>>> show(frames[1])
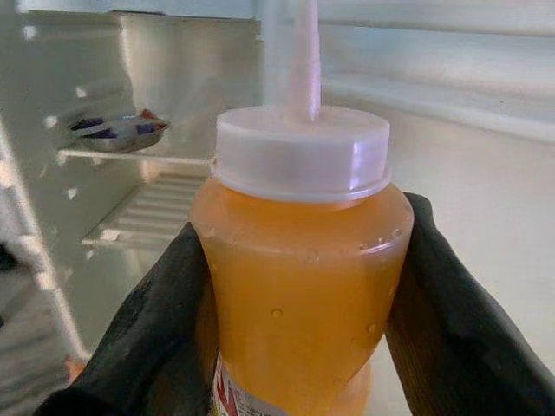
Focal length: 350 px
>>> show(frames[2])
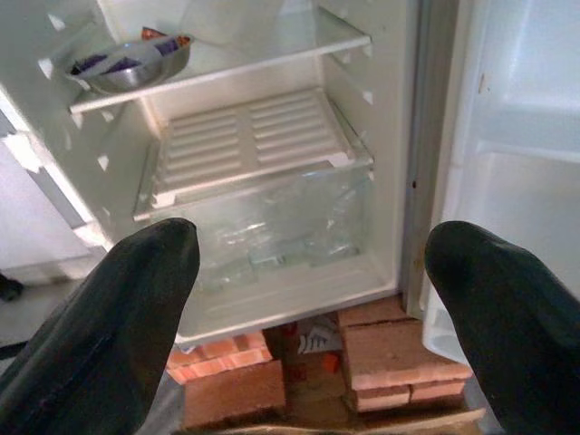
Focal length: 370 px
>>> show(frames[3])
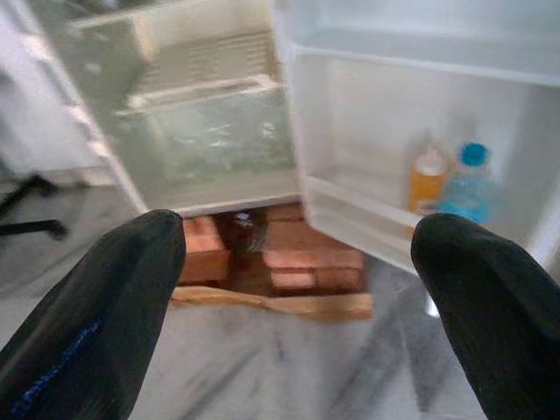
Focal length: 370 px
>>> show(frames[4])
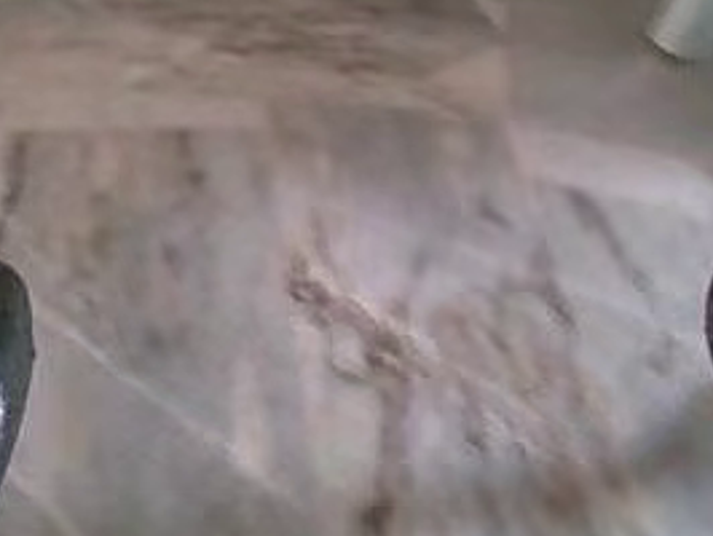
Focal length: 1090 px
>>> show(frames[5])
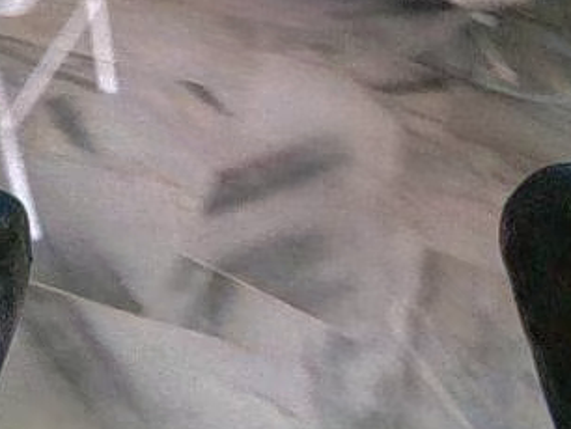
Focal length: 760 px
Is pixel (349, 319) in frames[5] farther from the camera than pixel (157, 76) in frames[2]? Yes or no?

Yes.

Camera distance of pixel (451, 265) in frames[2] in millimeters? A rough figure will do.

About 89 millimetres.

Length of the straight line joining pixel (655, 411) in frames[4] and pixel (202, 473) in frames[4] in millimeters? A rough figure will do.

About 460 millimetres.

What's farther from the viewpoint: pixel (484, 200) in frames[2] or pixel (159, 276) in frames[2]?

Pixel (484, 200) in frames[2].

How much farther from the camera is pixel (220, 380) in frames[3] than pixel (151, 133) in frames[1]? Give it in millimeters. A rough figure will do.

234 millimetres.

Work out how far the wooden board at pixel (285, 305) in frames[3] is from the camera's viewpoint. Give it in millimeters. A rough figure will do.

About 857 millimetres.

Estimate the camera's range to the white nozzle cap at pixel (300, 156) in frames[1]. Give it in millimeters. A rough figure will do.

About 58 millimetres.

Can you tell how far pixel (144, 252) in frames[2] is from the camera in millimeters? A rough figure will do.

About 73 millimetres.

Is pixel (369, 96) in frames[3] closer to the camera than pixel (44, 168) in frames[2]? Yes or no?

No.

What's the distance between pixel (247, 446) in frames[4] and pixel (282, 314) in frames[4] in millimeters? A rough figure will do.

About 162 millimetres.

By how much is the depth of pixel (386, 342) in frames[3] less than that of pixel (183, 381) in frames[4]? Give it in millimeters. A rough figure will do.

217 millimetres.

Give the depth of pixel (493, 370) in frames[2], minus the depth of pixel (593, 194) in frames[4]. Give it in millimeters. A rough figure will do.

-1254 millimetres.

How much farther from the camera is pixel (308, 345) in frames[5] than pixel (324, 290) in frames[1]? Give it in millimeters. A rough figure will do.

1015 millimetres.

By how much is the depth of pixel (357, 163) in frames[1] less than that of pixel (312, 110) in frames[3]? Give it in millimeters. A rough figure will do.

484 millimetres.

